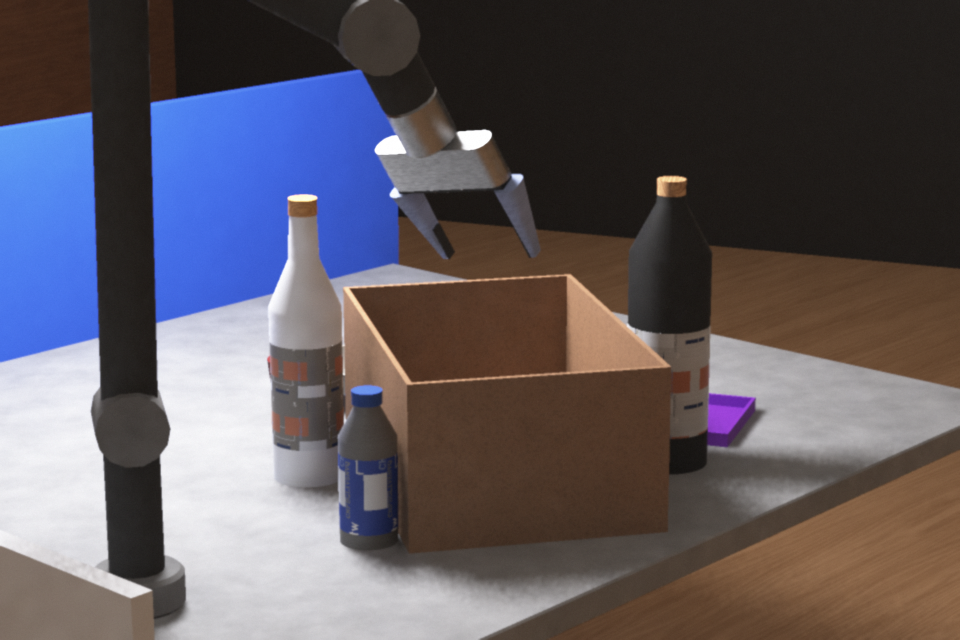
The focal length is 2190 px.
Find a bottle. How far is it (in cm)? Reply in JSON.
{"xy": [305, 359], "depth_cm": 225.3}
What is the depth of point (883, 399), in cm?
258.2
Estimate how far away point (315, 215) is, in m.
2.245
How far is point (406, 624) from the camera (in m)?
1.939
